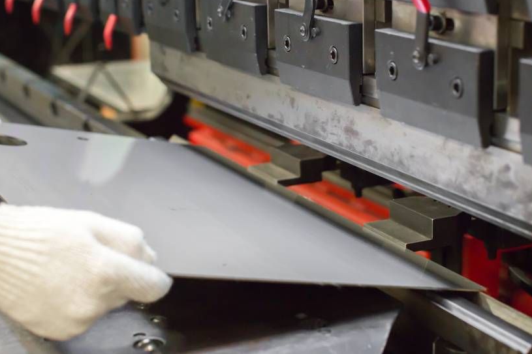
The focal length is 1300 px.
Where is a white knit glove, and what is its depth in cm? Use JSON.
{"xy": [64, 268], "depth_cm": 119.6}
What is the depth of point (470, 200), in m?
1.353
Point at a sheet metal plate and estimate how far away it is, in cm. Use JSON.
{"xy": [189, 208], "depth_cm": 148.6}
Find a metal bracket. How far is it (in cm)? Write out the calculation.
Position in the image: (437, 86)
Edges: (375, 53), (491, 116)
Size in pixels = √((491 − 375)² + (116 − 53)²) = 132 px
Real size ≈ 13.3 cm
Distance from the camera = focal length × real size ÷ size in pixels = 1300 × 13.3 ÷ 132 = 131.0 cm
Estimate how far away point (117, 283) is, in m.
1.208
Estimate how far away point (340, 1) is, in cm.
148.6
